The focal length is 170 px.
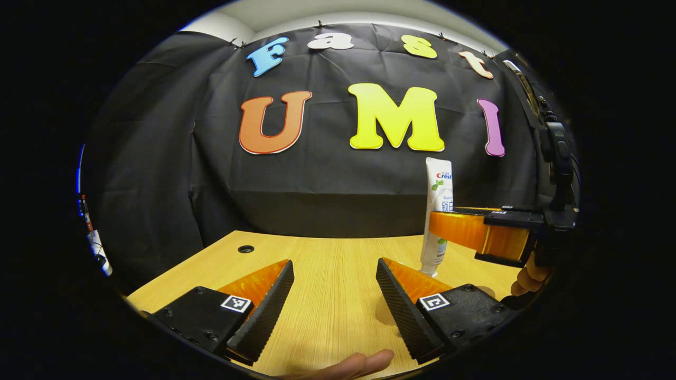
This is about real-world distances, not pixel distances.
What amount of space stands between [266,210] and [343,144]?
1.230 ft

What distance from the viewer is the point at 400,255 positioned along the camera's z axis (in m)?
0.402

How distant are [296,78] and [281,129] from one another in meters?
0.288

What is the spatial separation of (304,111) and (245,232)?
554 mm

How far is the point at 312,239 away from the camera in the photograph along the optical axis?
52.0cm

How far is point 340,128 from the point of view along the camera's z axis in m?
0.541

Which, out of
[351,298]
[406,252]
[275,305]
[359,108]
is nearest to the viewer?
[275,305]

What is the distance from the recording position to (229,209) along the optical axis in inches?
23.23

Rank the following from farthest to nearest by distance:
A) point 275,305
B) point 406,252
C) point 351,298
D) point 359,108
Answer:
point 359,108 → point 406,252 → point 351,298 → point 275,305

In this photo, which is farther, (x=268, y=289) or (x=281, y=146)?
(x=281, y=146)

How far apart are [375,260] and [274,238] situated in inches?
13.01

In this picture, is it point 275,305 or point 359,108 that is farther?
point 359,108

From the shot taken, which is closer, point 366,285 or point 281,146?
point 366,285

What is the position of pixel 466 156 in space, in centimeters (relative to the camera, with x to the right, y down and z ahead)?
(48.8, -15.6, 48.3)

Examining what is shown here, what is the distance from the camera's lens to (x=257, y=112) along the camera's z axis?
0.553m

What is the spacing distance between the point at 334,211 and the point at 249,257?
0.309m

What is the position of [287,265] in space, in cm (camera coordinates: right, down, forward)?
(-4.4, 7.4, 13.5)

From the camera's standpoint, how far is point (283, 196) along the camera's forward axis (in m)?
0.556

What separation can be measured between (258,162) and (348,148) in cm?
32.4

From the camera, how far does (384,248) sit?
17.57 inches

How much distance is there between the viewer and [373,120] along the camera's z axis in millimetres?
520

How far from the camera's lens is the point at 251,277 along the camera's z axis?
0.104 m

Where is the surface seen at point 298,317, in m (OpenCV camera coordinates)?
(-0.059, 0.220, 0.188)
